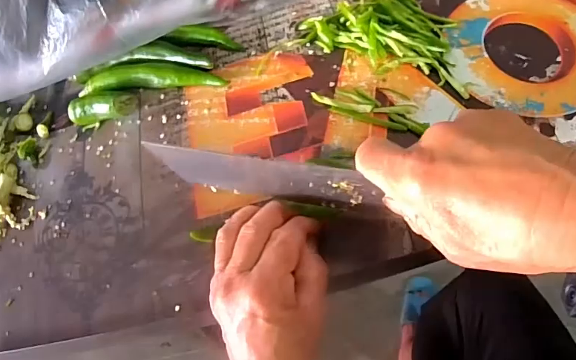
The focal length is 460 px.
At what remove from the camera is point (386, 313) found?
982 millimetres

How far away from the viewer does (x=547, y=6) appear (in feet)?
1.11

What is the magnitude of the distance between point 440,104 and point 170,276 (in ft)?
0.78

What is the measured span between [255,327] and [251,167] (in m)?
0.09

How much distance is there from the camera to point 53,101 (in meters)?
0.45

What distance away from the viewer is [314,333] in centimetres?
27.4

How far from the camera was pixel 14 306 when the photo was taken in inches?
13.97

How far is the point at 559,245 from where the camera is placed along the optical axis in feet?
0.50

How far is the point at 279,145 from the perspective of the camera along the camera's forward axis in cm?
34.7

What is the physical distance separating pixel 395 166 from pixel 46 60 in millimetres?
319

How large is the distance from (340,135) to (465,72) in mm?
112

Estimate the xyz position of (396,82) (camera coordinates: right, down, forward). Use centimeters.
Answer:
(8.4, -7.7, 34.5)

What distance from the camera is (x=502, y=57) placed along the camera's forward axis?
13.01 inches

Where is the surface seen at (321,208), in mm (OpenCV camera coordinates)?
(22, 19, 301)

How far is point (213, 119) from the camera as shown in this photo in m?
0.37

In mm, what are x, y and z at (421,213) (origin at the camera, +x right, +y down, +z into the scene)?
(57, 14, 190)

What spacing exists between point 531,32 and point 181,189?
1.045ft

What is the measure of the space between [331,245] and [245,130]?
118 mm
